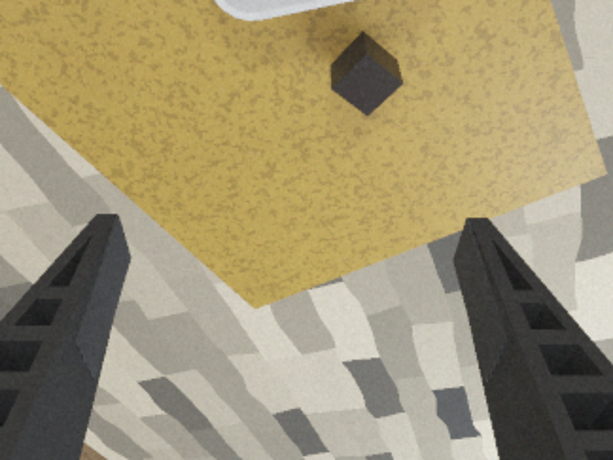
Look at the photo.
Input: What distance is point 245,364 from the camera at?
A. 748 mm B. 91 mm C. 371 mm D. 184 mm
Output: A
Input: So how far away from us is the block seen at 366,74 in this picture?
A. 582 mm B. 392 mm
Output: B
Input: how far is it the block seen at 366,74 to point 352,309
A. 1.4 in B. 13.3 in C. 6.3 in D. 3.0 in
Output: B
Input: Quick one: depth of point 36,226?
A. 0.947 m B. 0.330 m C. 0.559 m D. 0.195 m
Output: C
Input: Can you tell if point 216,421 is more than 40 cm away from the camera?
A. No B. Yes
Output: B
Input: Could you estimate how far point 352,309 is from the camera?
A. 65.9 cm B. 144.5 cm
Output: A
